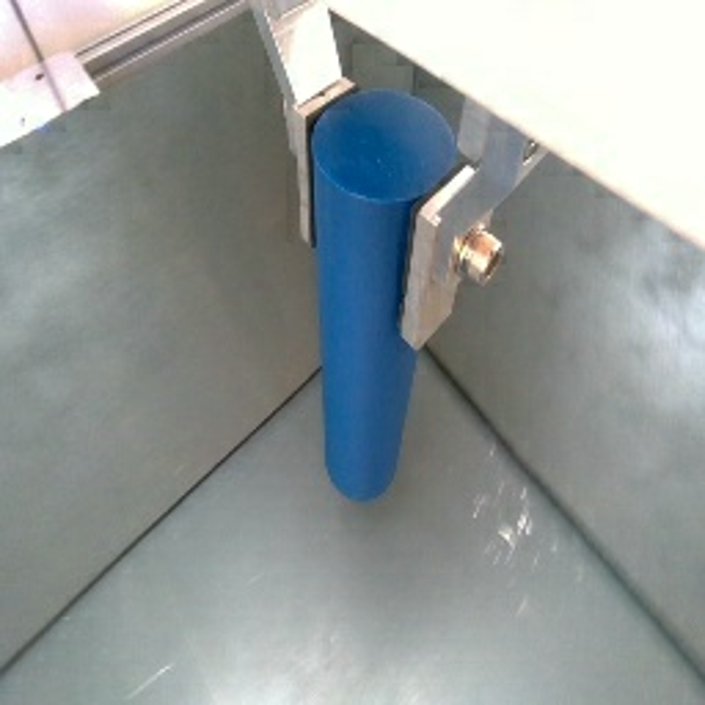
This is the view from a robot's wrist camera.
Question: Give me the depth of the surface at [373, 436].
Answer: 7.6 inches

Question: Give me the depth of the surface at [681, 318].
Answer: 11.0 inches

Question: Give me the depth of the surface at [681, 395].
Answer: 11.0 inches

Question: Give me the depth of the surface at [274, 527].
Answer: 12.8 inches

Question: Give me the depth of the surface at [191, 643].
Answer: 11.6 inches

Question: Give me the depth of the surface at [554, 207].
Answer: 12.6 inches

